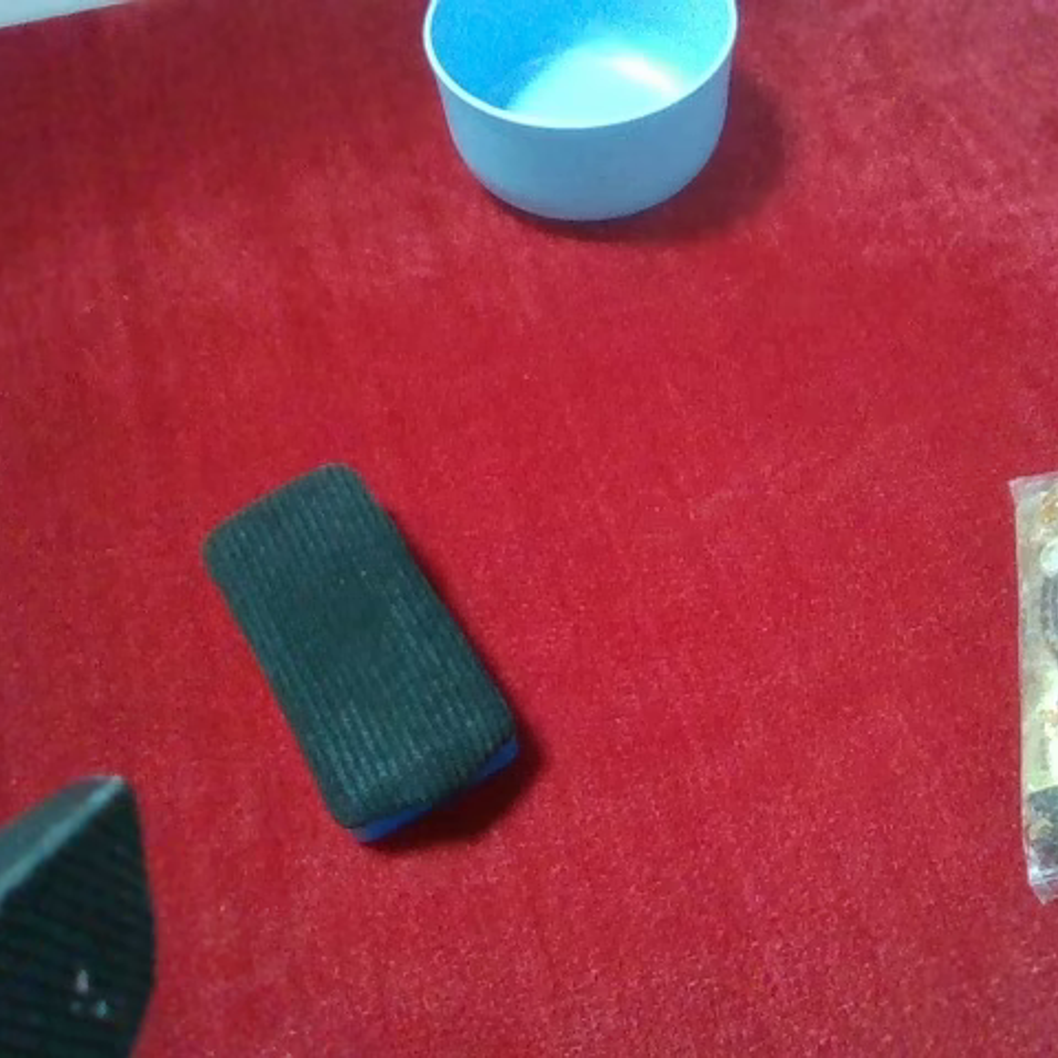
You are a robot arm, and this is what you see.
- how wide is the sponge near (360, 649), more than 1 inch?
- yep
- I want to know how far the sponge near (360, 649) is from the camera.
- about 38.1 centimeters
